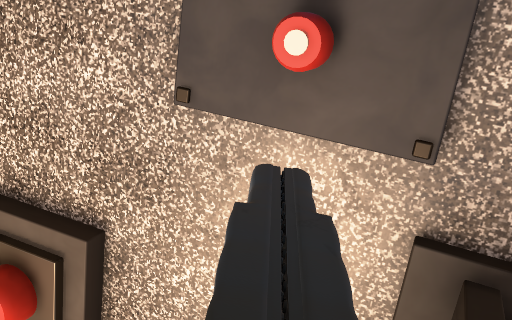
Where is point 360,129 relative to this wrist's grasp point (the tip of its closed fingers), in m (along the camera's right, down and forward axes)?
(0.062, -0.035, 0.125)

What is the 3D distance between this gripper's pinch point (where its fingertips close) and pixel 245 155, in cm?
19.2

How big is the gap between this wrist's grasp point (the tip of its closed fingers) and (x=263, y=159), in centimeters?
18.5

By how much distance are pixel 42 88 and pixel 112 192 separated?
119 millimetres

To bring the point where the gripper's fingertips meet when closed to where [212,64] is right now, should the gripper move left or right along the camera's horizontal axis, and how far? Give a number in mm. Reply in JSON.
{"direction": "left", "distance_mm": 42}

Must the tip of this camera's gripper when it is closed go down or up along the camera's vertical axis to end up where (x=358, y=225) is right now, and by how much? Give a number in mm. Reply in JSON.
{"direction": "down", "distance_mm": 37}

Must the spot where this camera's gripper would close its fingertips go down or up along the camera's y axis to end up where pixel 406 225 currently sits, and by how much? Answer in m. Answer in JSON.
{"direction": "down", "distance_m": 0.035}

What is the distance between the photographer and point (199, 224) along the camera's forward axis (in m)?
0.431

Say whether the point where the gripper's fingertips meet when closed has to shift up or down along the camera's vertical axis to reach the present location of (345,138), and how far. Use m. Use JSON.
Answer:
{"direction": "up", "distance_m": 0.029}

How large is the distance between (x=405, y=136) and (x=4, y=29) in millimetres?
379

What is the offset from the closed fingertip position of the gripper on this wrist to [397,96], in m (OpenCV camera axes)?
(0.083, -0.055, 0.111)

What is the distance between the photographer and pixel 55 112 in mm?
462

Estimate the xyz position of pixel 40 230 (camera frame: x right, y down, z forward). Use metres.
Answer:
(-0.207, 0.068, 0.468)

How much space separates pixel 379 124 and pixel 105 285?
325 mm

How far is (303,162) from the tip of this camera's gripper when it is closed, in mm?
175

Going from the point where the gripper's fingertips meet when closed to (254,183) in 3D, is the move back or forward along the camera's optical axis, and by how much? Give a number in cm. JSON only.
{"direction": "back", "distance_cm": 2.5}

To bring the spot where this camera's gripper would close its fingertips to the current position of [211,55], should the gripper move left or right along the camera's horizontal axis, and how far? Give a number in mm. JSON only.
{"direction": "left", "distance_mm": 42}

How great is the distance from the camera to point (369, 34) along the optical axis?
0.315m

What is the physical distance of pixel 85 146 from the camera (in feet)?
1.503

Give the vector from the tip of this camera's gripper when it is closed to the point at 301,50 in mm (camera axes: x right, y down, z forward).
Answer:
(19, -83, 101)
